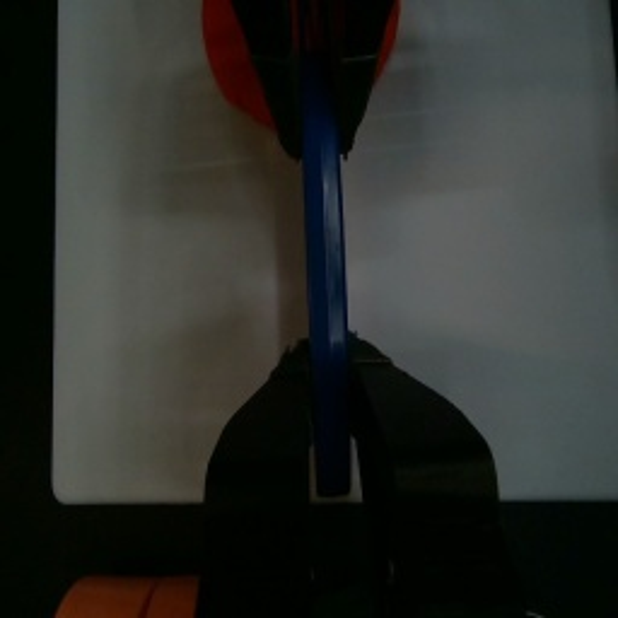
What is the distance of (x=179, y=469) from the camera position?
171 mm

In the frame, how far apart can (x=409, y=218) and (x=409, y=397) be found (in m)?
0.094

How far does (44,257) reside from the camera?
18.9 centimetres

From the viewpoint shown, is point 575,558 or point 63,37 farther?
point 63,37

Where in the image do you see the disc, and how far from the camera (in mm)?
[237,61], 165 mm

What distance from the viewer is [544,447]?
6.14 inches

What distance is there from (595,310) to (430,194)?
3.07 inches

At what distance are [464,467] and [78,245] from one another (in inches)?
7.52

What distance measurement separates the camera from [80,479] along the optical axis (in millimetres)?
175

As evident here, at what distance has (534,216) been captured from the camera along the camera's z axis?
0.166 meters

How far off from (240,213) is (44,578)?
0.155 meters

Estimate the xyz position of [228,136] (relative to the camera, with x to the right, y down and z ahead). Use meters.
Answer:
(-0.041, -0.063, 0.185)

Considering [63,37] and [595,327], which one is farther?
[63,37]

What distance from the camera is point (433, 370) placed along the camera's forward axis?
16.4 centimetres

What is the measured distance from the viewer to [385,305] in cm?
16.9

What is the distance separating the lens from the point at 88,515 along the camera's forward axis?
173 mm

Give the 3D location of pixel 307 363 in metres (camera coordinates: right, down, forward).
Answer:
(-0.001, 0.013, 0.113)
